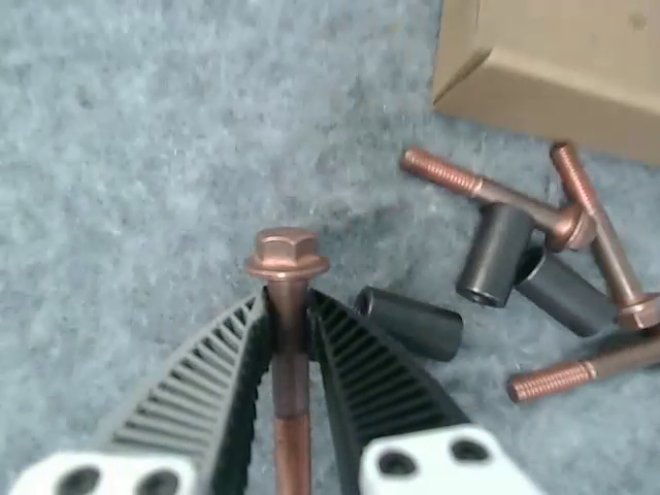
[request] Tell me how far into the scene the copper bolt at pixel (288,257) sits, measured from the camera.
[reply] 12.1 centimeters
[request] Compute the depth of pixel (287,395) in camera coordinates.
[reply] 12.9 centimeters
[request] Which is closer: pixel (68,123), pixel (461,454)?
[reply] pixel (461,454)
[request] Estimate the distance from the camera to pixel (465,205).
[reply] 16.5 centimeters
[request] From pixel (461,454), how far is the copper bolt at pixel (288,257)?
[reply] 6.3 centimeters
